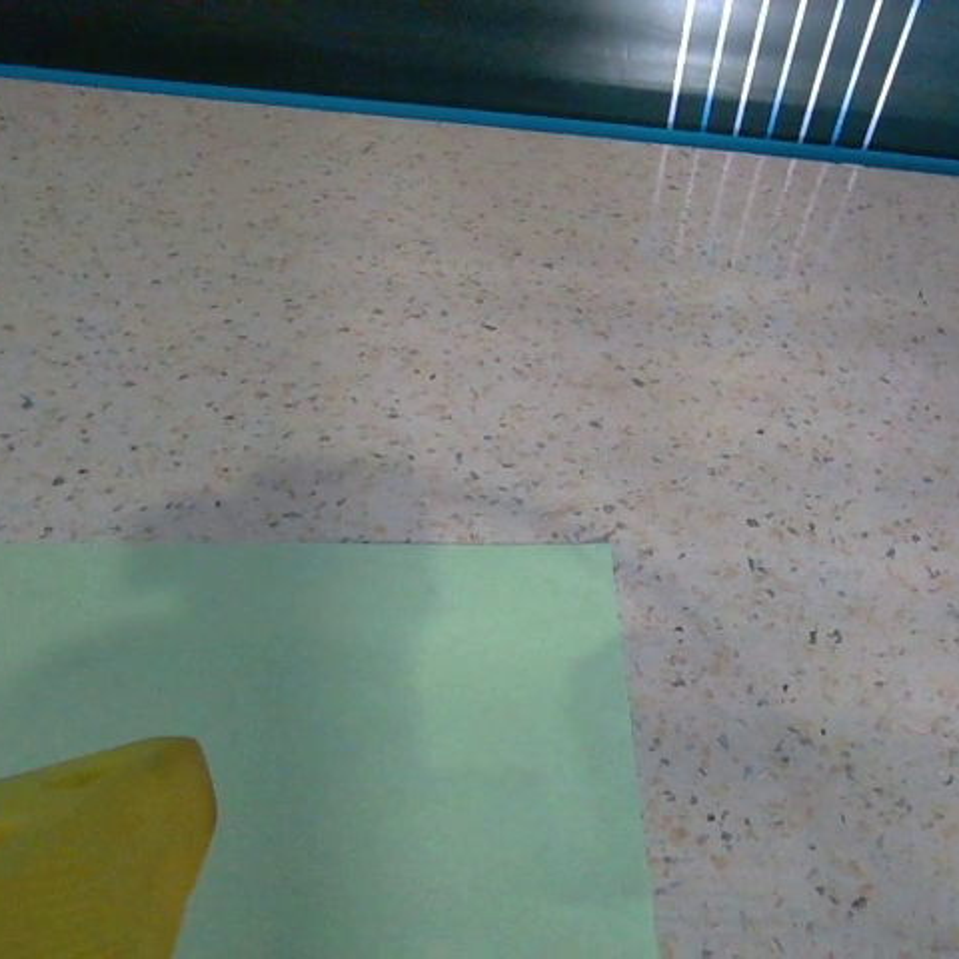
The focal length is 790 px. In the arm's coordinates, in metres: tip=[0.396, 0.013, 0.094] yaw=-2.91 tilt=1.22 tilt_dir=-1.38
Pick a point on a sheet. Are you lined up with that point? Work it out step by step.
Sheet: at (300, 740)
Spot straight below the gripper: (546, 952)
Gap right in the picture ≈ -0.056 m
Gap up in the picture ≈ 0.041 m
Picture right, in the arm's axes = (cos(yaw), sin(yaw)) = (cos(-2.91), sin(-2.91)) = (-0.973, -0.230)
Picture up, in the arm's axes = (-sin(yaw), cos(yaw)) = (0.230, -0.973)
Move = gap right * picture right + gap up * picture up = -0.056 * (-0.973, -0.230) + 0.041 * (0.230, -0.973) = (0.064, -0.027) m
Goal = tip + move = (0.396, 0.013) + (0.064, -0.027) = (0.460, -0.014) m
Length of the move = sqrt(0.064^2 + (-0.027)^2) = 0.069 m
Lined up (within 0.02 m)? 0.069 >= 0.02, so no
